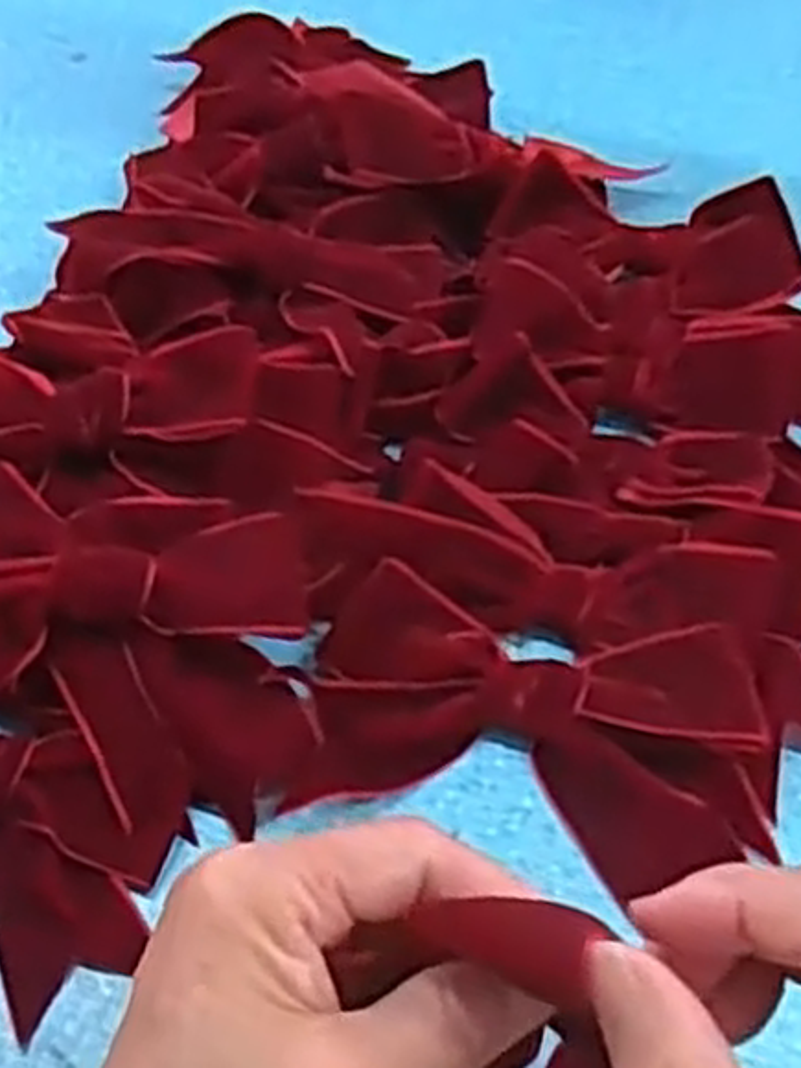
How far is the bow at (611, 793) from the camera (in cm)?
37.9
